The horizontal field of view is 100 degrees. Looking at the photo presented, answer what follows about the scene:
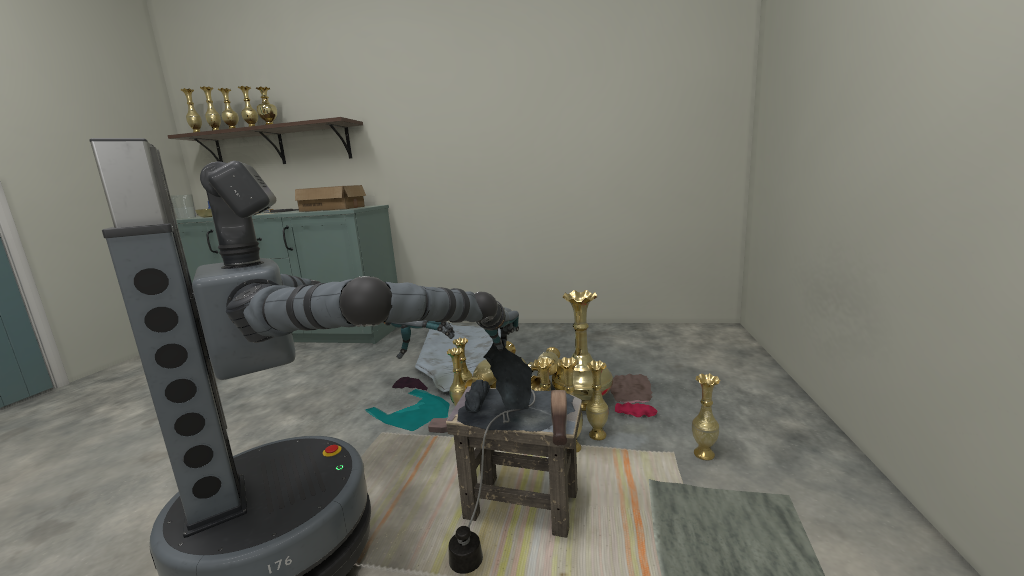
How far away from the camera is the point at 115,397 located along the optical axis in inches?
82.44

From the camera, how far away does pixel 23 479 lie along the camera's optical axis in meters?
1.497

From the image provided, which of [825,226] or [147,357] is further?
[825,226]

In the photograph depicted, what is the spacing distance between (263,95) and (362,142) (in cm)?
62.5

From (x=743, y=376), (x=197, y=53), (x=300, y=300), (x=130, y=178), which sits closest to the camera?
(x=300, y=300)

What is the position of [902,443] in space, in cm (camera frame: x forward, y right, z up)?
(117.2, 106.4, -42.4)

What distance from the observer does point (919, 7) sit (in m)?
1.086

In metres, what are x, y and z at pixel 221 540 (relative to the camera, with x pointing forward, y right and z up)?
(0.881, -0.595, -0.518)

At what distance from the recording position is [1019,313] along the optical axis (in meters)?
0.839

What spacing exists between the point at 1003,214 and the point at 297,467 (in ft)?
5.495

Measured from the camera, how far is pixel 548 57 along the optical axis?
2.369m

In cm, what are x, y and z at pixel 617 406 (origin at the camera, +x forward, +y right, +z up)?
(168.7, 41.4, -46.5)

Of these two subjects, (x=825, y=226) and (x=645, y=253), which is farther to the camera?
(x=645, y=253)

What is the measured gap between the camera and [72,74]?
2344 mm

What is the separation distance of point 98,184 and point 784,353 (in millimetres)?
3725

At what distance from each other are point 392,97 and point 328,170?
0.638 metres

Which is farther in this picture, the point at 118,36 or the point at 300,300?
the point at 118,36

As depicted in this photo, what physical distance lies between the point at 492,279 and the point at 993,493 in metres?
2.225

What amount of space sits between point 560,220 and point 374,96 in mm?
1355

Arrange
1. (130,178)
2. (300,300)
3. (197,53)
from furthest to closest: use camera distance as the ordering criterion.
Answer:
1. (197,53)
2. (130,178)
3. (300,300)

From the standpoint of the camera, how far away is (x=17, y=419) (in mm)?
1937

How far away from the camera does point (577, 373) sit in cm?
165.3

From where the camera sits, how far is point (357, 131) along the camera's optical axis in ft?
8.794
